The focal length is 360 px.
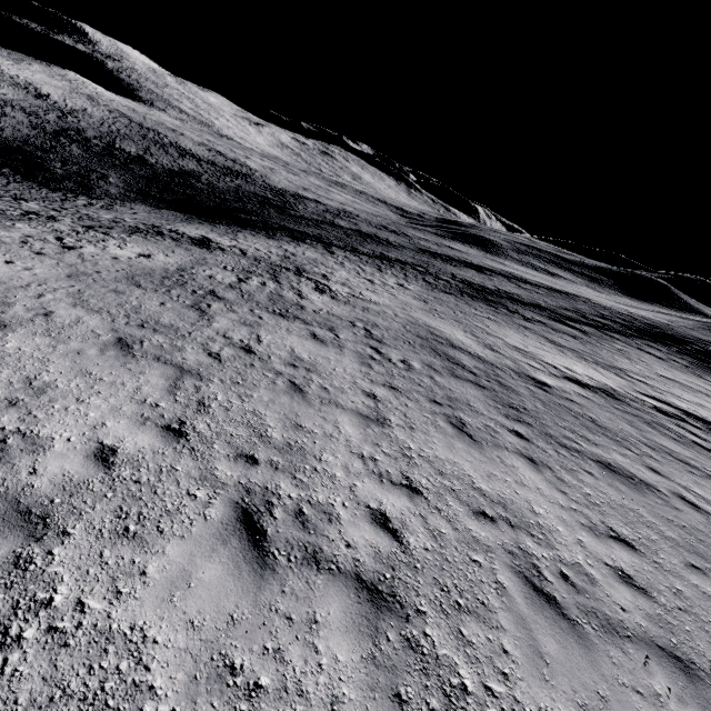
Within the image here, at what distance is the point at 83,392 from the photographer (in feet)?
20.5

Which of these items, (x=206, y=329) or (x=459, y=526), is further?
(x=206, y=329)

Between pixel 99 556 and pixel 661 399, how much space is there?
77.2ft

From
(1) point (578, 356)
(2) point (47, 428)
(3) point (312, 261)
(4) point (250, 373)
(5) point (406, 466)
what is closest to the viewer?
(2) point (47, 428)

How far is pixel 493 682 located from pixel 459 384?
8.72 metres

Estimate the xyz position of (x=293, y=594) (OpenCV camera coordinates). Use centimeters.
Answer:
(-70, 271, 402)

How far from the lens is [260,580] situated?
4062 millimetres

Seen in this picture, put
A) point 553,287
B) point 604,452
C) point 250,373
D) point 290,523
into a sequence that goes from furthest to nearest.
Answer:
point 553,287
point 604,452
point 250,373
point 290,523

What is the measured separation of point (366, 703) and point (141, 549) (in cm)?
280

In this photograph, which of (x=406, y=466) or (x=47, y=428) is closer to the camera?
(x=47, y=428)

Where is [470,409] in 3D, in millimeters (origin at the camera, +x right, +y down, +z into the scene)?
(3320, 1556, 10266)

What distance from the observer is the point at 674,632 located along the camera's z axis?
5039 mm

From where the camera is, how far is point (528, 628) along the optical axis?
4.45m

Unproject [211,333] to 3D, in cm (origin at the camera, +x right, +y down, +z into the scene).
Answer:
(-415, -62, 1025)

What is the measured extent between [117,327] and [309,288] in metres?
11.7

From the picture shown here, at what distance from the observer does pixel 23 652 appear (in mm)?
2947

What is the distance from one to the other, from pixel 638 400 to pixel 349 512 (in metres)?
17.8

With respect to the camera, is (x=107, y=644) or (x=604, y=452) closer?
(x=107, y=644)

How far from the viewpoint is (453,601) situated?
4.50 m

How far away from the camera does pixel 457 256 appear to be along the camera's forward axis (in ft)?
190

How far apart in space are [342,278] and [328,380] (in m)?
17.2

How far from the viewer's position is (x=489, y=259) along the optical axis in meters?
69.6

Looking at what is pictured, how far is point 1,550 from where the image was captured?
11.8 feet
